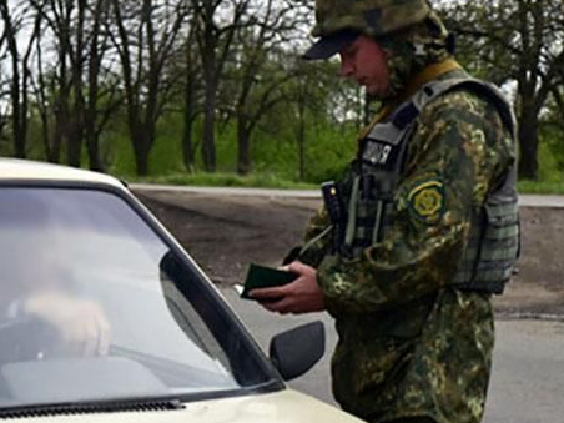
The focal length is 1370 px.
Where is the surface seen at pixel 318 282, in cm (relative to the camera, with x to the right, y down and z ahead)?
(10, 18, 354)

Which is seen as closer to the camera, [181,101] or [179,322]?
[179,322]

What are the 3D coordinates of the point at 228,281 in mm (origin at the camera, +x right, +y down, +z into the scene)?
(-637, 839, 16435)

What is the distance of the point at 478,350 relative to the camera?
352 cm

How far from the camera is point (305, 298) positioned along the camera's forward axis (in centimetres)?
357

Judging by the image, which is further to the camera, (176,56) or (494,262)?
(176,56)

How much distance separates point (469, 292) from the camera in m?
3.54

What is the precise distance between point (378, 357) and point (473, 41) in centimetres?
3434

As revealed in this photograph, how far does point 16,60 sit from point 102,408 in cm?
4921

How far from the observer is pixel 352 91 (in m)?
51.1

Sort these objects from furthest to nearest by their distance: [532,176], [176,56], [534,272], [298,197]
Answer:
[176,56], [532,176], [298,197], [534,272]

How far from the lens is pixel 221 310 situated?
134 inches

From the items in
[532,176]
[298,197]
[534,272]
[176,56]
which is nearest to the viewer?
[534,272]

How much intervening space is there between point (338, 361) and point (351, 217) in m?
0.40

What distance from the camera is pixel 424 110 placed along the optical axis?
3531mm

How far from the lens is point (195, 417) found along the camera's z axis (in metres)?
2.89

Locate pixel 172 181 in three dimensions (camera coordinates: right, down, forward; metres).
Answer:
(-3.15, -0.87, 39.52)

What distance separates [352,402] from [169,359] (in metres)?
0.68

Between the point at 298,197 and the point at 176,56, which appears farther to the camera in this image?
the point at 176,56

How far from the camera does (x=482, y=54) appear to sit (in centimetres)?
3744

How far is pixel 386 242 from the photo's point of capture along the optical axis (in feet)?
11.3

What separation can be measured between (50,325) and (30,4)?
45374mm

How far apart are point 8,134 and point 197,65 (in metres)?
15.0
